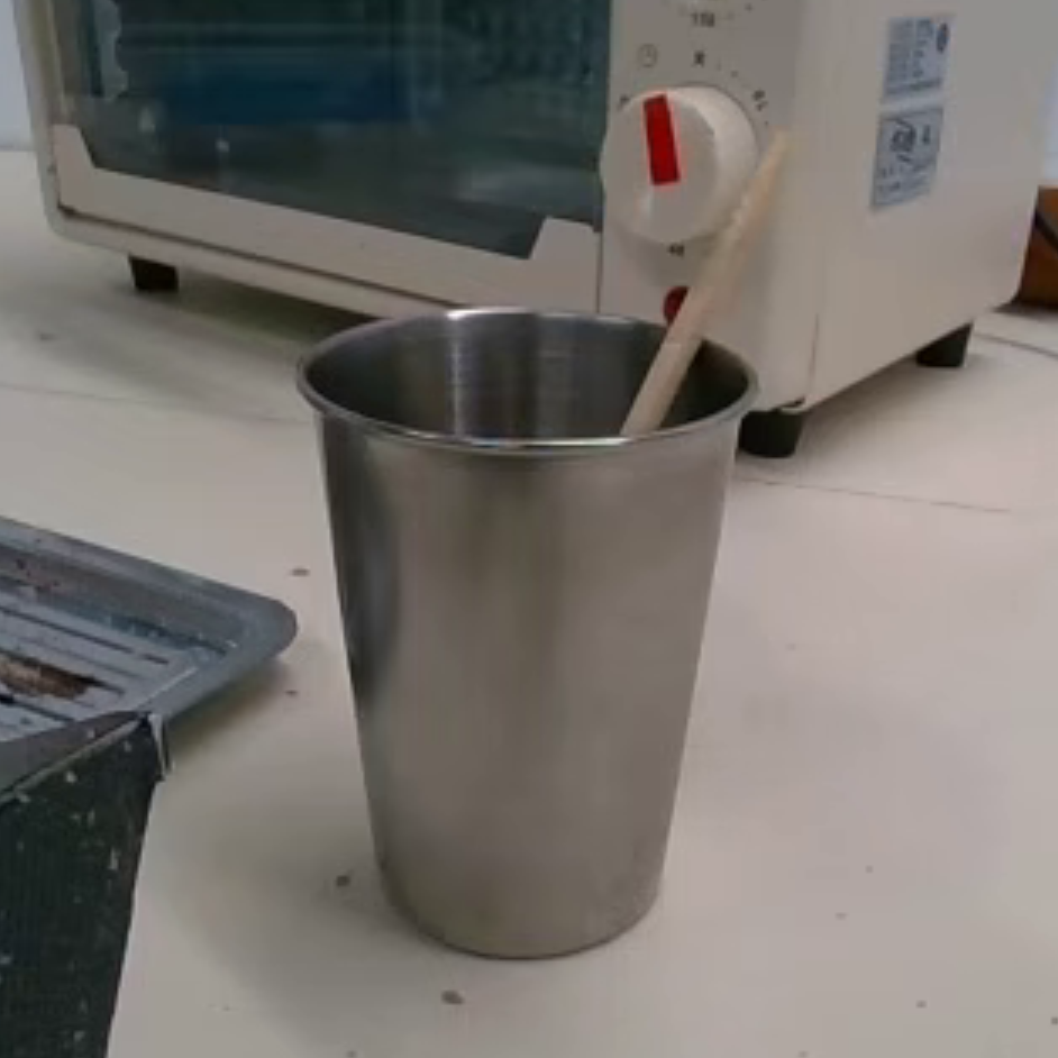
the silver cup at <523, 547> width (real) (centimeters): 5.0
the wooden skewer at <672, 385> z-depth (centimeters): 19.8
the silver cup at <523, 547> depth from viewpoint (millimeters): 168
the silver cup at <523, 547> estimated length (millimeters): 99
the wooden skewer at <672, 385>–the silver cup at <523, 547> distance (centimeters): 4.5
